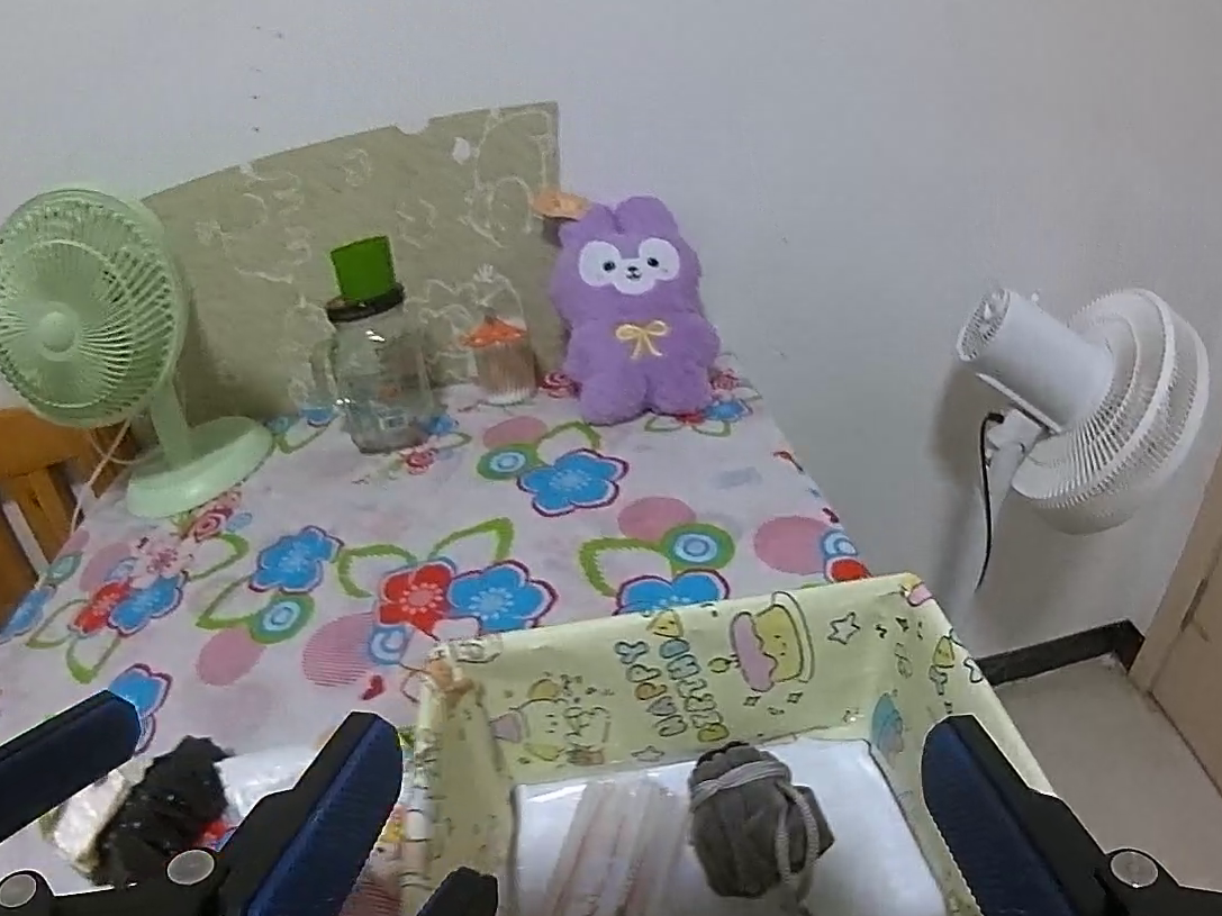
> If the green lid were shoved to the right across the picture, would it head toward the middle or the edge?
the middle
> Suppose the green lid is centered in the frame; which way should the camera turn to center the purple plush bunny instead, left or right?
right
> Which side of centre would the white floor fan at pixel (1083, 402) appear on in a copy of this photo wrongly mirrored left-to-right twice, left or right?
right
